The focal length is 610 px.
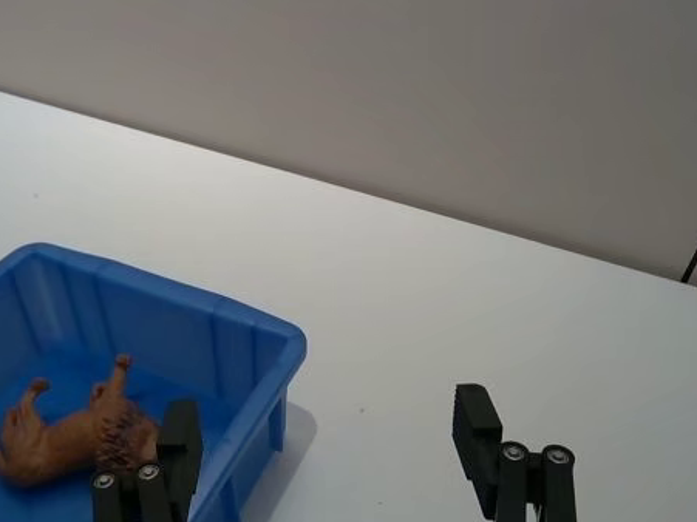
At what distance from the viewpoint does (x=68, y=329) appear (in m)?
0.361

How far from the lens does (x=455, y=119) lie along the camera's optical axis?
0.475 meters

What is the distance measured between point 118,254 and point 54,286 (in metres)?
0.112

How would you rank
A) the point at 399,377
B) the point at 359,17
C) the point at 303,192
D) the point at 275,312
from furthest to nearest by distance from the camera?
1. the point at 303,192
2. the point at 359,17
3. the point at 275,312
4. the point at 399,377

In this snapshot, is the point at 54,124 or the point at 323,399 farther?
the point at 54,124

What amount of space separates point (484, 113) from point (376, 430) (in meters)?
0.254

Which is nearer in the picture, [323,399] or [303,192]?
[323,399]

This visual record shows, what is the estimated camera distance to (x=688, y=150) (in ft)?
1.378

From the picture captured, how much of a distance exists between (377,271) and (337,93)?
158 mm

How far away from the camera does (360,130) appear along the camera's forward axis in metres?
0.513

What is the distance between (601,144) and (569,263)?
0.091m

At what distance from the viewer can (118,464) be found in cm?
28.0

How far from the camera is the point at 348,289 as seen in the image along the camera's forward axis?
437 mm

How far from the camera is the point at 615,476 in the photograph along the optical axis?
1.089 ft

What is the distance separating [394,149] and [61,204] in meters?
0.284

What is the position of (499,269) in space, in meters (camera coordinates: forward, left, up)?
(0.464, -0.113, -0.006)

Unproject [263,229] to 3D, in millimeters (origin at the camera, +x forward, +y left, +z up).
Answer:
(486, 68, 25)

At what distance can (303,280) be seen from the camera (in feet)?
1.447

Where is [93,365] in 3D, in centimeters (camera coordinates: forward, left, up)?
(35.7, 15.3, -6.3)

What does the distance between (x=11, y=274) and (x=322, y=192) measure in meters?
0.275

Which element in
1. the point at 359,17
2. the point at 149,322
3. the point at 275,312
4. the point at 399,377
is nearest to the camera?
the point at 149,322

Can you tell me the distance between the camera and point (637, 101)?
16.36 inches

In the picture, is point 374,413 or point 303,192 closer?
point 374,413
